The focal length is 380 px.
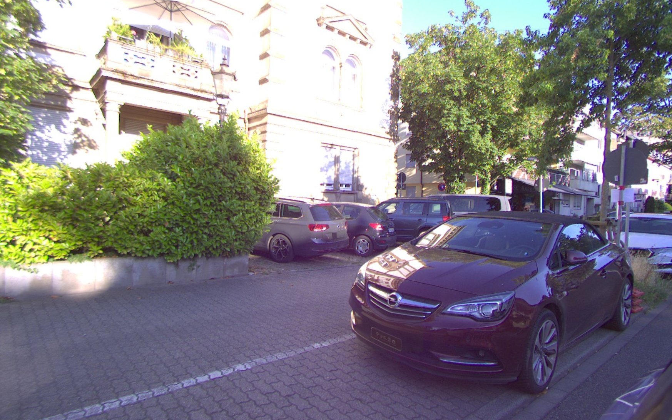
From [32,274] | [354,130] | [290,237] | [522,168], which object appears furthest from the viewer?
[522,168]

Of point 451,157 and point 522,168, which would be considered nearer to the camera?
point 451,157

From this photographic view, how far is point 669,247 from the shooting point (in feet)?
29.0

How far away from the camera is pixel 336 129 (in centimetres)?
1635

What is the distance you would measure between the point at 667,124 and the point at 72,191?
29877mm

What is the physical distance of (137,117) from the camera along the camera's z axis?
492 inches

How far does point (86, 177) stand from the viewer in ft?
17.4

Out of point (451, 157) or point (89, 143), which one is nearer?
point (89, 143)

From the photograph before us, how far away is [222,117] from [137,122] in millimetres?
7018

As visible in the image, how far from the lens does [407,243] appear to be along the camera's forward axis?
4333mm

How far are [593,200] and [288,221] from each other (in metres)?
49.3

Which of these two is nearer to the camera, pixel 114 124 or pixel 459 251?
pixel 459 251

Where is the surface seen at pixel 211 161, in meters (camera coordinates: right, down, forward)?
(-2.09, -0.78, 6.34)

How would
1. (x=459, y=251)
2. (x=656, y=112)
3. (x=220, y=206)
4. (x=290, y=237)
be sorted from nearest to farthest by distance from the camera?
(x=459, y=251) → (x=220, y=206) → (x=290, y=237) → (x=656, y=112)

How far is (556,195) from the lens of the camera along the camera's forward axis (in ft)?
123

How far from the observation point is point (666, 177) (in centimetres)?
7052

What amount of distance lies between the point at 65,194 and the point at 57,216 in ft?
1.17

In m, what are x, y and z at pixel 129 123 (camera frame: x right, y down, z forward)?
(-6.85, -2.75, 12.40)

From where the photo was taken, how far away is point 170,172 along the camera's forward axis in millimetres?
6337

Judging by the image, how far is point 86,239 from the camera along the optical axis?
528cm

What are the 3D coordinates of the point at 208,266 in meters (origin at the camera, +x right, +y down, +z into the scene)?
(-2.22, 0.96, 6.58)

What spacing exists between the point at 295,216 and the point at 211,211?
2614 mm

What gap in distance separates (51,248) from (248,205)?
9.55 feet
